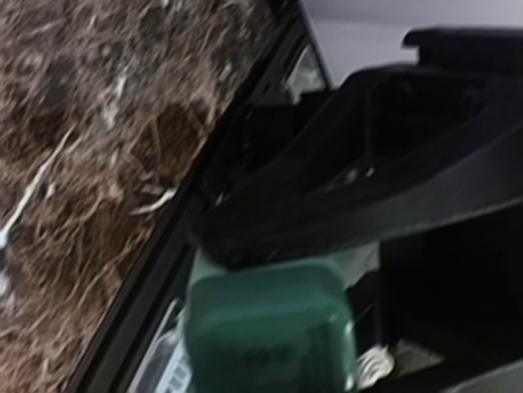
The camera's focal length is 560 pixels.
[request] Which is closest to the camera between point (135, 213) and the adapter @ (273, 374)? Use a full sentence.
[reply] In this photo, of point (135, 213) and the adapter @ (273, 374), the one closer to the camera is the adapter @ (273, 374).
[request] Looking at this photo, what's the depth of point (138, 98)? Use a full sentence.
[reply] From the viewpoint of this photo, point (138, 98) is 438 mm away.
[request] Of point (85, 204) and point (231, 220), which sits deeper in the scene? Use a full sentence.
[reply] When point (85, 204) and point (231, 220) are compared by camera distance, the farther is point (85, 204).
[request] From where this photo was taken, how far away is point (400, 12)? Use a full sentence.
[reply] Point (400, 12) is at a depth of 644 mm.
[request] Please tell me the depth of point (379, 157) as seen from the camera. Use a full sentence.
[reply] Relative to the camera, point (379, 157) sits at a depth of 138 mm.
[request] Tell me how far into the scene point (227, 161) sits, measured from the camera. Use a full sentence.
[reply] The scene depth at point (227, 161) is 540 mm.
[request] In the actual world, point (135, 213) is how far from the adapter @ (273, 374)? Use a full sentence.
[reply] The distance from point (135, 213) to the adapter @ (273, 374) is 371 mm.
